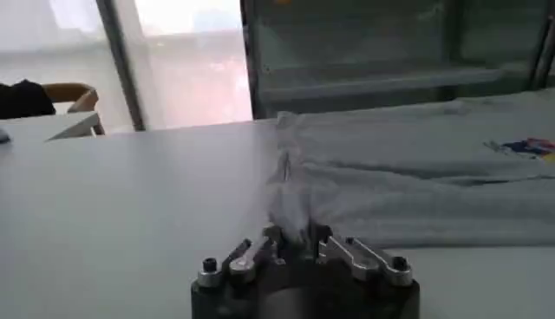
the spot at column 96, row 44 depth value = 1.5 m
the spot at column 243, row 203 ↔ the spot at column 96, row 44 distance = 1.7 m
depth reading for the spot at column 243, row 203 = 0.3 m
